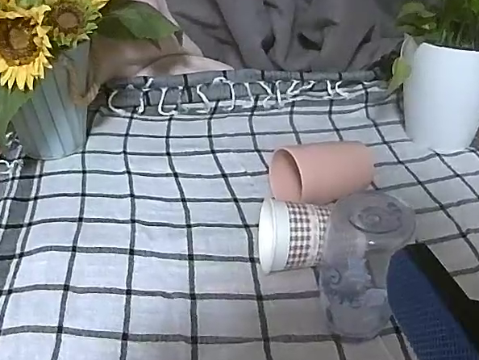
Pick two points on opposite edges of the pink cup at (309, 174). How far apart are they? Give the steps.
Physical size: about 12.5 cm
Edge pixels: (269, 176), (374, 171)
Size in the image = sqrt((374 - 269)^2 + (176 - 171)^2) = 105 px
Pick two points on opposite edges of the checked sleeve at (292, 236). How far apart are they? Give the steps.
Physical size: about 6.3 cm
Edge pixels: (288, 270), (297, 203)
Size in the image = sqrt((297 - 288)^2 + (270 - 203)^2) = 68 px
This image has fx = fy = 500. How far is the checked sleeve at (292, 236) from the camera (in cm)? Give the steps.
Distance from the camera = focal length * physical size / size in the image = 500 * 6.3 / 68 = 46.3 cm
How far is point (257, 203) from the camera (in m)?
0.568
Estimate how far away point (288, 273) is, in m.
0.460
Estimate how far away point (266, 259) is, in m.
0.452
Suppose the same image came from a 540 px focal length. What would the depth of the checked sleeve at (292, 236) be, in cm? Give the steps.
Distance from the camera = focal length * physical size / size in the image = 540 * 6.3 / 68 = 50.0 cm
